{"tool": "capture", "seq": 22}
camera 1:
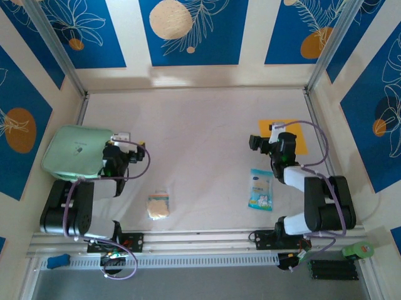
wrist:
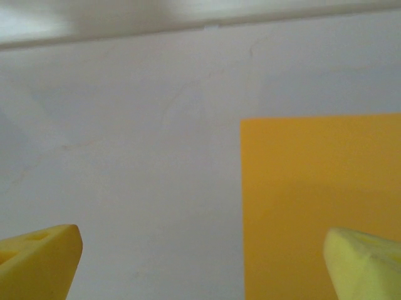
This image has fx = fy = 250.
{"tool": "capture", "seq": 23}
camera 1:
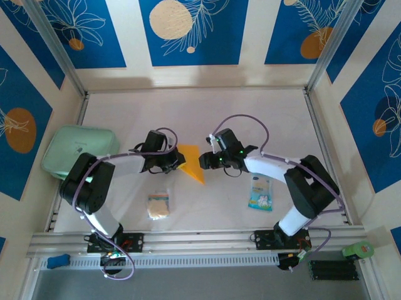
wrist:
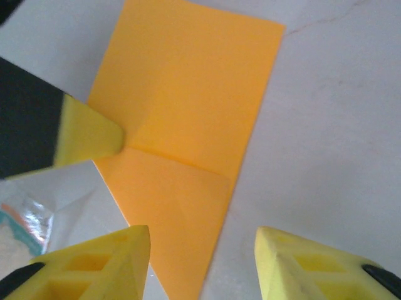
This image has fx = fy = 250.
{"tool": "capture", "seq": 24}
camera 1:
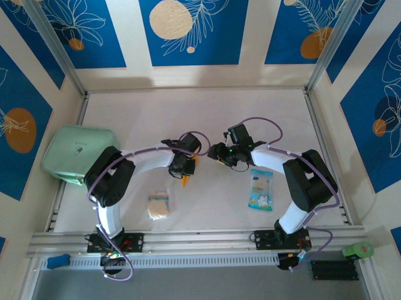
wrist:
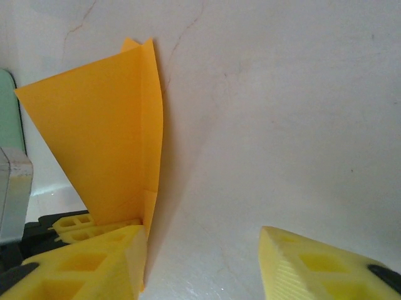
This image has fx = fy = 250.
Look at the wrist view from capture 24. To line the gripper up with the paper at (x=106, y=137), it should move 6.8 cm left and 0.2 cm up.
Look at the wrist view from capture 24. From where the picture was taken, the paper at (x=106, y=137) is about 17.4 cm away.
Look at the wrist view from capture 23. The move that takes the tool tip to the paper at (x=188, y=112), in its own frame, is 0.9 cm left, 2.2 cm up and 8.6 cm forward.
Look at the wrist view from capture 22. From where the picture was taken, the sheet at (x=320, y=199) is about 18.9 cm away.
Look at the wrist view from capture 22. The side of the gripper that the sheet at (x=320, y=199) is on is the right.
